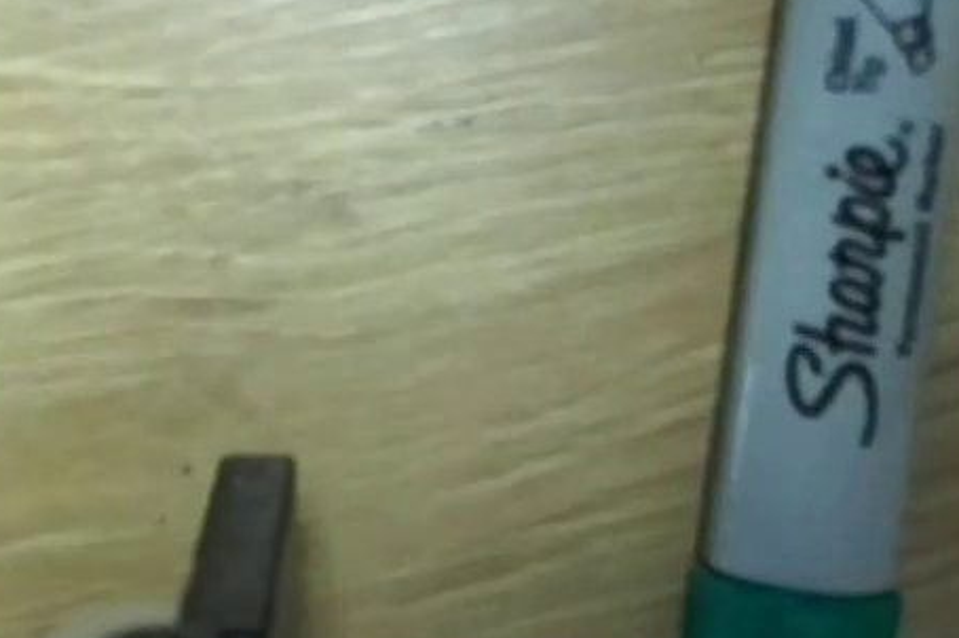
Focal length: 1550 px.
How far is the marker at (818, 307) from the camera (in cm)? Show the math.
Actual span: about 2.0 cm
Opposite edges: (733, 297), (926, 321)
Span in the image = sqrt((926 - 733)^2 + (321 - 297)^2) = 194 px
Depth = focal length * actual span / span in the image = 1550 * 2.0 / 194 = 16.0 cm
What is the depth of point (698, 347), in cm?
17.7
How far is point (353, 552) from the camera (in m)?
0.179
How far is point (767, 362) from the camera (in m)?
0.165
